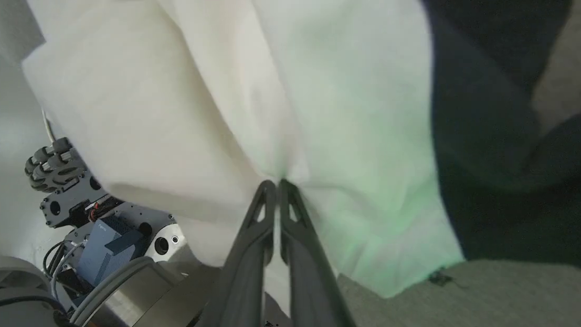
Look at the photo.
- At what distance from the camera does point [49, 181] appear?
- 14.6 inches.
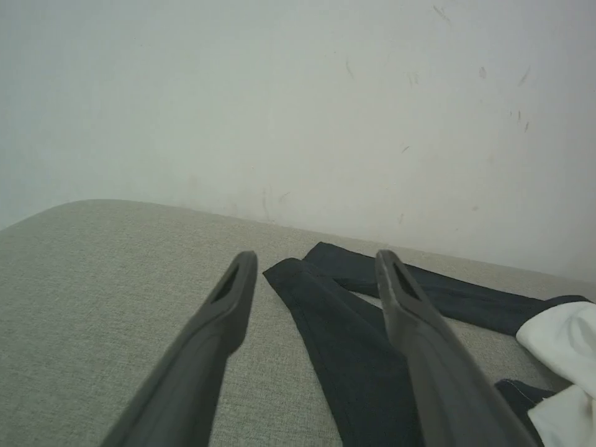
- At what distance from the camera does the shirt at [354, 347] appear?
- 10.0 inches.
